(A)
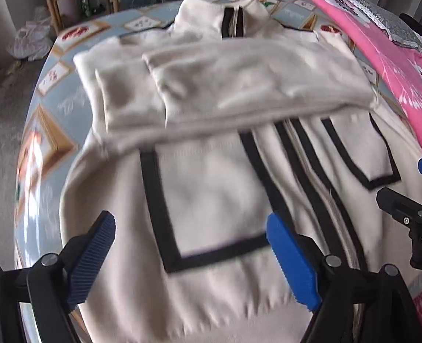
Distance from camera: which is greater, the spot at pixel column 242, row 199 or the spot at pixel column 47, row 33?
the spot at pixel column 47, row 33
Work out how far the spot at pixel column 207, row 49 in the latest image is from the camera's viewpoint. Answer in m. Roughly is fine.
0.29 metres
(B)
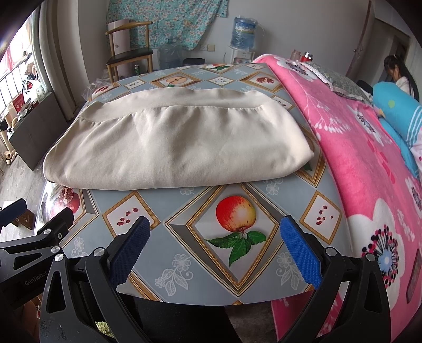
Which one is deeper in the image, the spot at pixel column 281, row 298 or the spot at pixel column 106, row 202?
the spot at pixel column 106, row 202
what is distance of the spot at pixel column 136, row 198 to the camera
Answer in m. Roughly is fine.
0.21 metres
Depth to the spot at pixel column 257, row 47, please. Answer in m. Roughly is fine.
1.43 metres
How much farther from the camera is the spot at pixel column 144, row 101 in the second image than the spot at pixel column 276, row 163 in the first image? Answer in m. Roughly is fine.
0.06 metres
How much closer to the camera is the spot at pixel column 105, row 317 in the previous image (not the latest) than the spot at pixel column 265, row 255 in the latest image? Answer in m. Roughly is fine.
0.05 metres
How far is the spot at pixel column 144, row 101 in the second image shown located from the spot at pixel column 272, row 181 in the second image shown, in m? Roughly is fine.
0.29 metres
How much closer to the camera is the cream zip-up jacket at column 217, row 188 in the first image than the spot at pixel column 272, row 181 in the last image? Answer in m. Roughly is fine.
0.05 metres
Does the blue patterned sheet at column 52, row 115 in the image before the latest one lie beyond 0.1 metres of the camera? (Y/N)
Y
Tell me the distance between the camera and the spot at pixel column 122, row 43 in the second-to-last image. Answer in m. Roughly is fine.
0.28 metres
